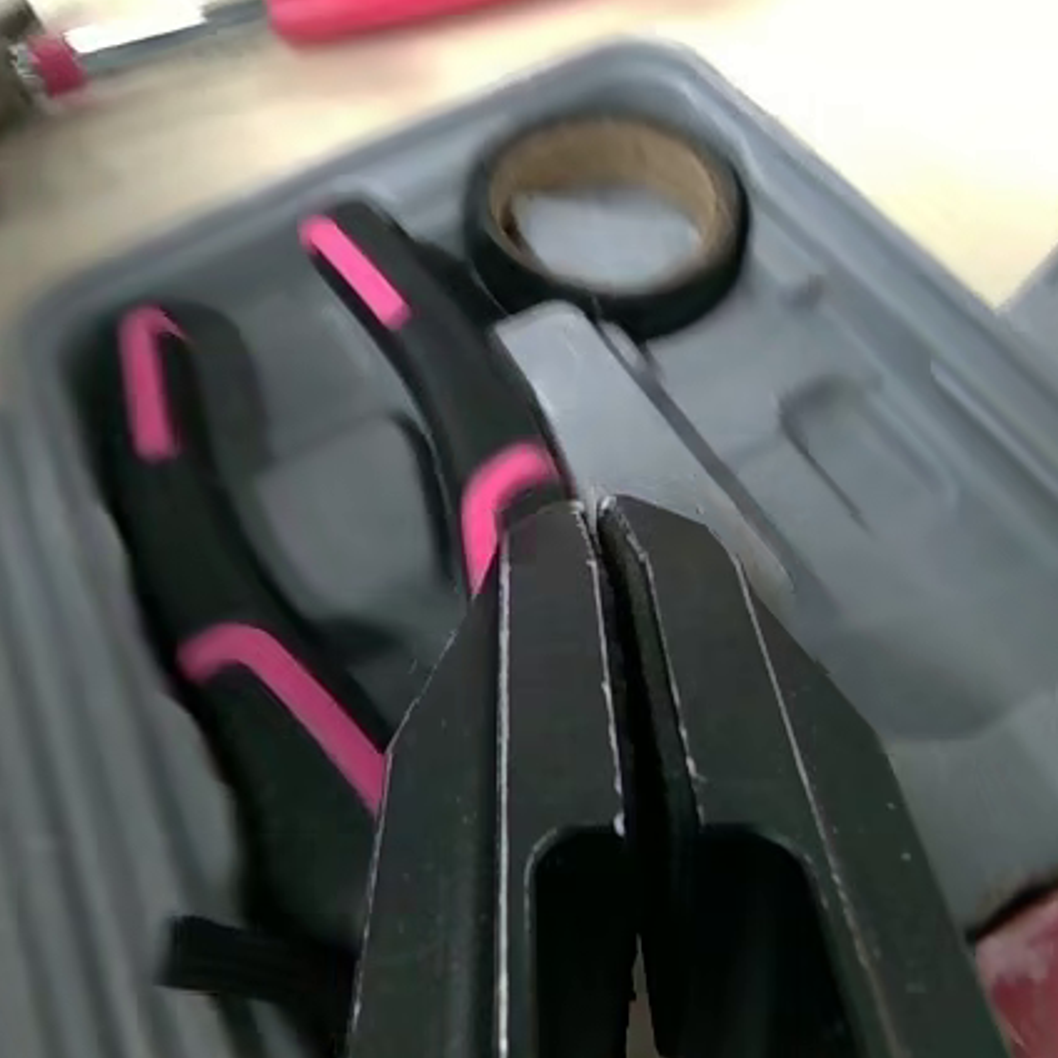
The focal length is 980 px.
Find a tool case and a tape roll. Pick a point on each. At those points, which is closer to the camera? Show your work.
Tool case: at (1014, 510), depth ≈ 11.3 cm
Tape roll: at (582, 150), depth ≈ 15.4 cm
Depths: 11.3 < 15.4
Answer: tool case
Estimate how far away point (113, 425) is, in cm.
13.7
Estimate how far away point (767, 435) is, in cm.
12.5
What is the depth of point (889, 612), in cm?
11.0
